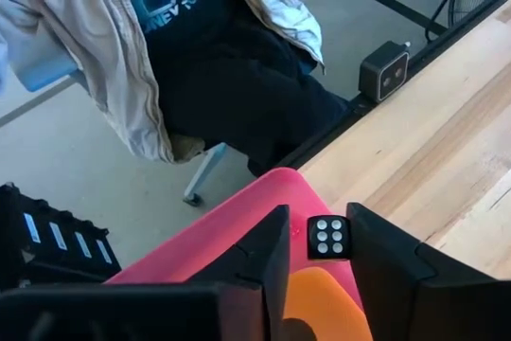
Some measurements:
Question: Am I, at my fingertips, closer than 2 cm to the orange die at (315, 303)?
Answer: No

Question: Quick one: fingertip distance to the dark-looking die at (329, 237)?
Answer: Around 1.1 cm to the dark-looking die at (329, 237).

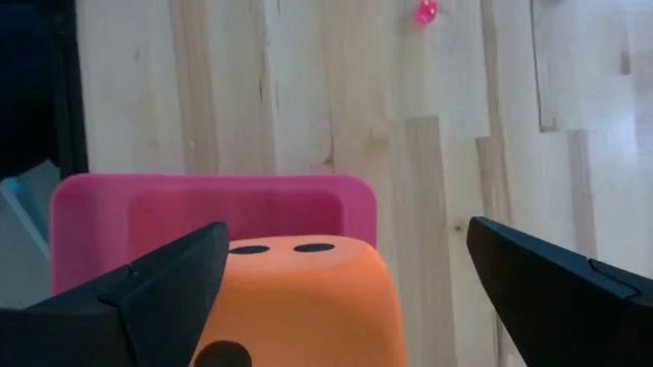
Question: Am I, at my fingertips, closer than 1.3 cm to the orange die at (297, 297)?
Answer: No

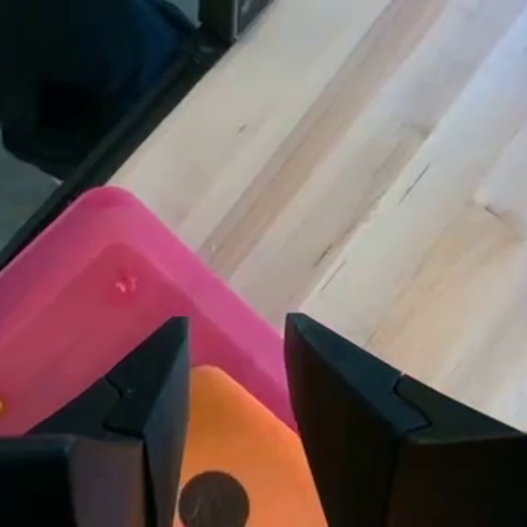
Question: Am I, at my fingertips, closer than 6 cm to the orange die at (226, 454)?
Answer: Yes

